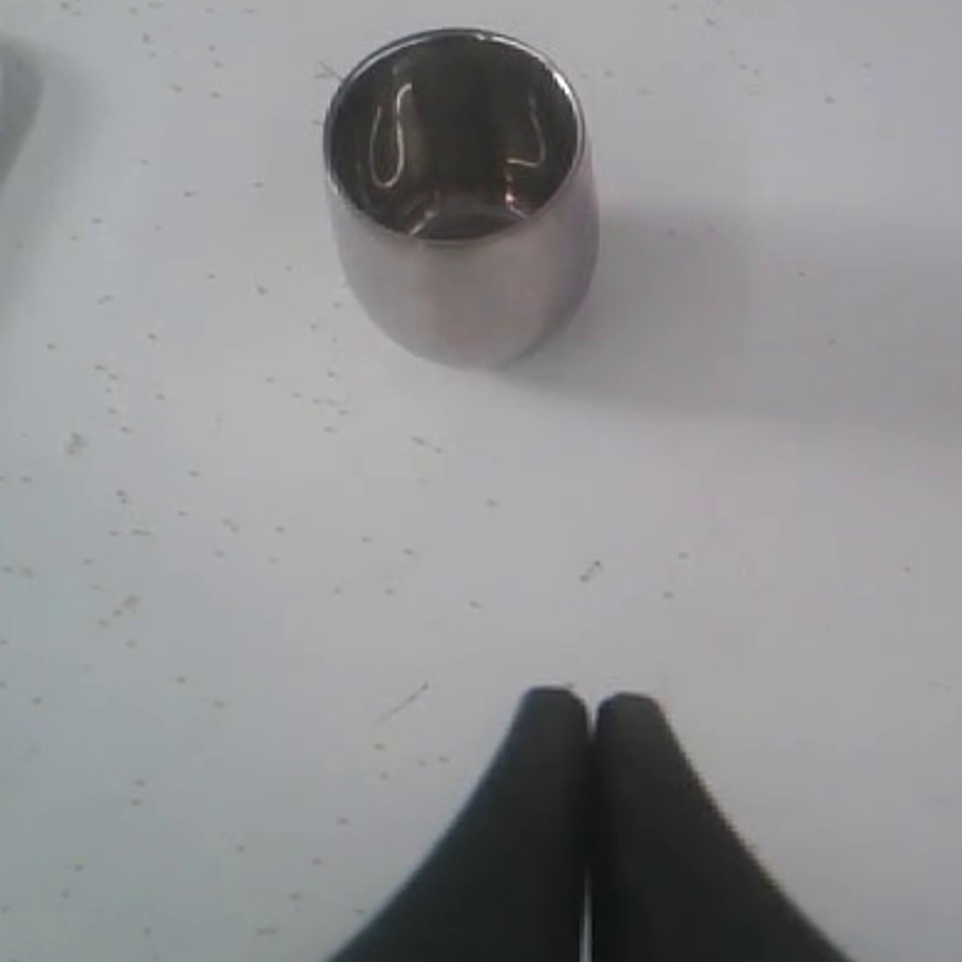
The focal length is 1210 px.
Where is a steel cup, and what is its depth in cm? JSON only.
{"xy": [457, 191], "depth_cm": 36.7}
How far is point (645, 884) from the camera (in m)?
0.084
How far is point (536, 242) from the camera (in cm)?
31.1
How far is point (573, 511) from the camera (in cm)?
35.2
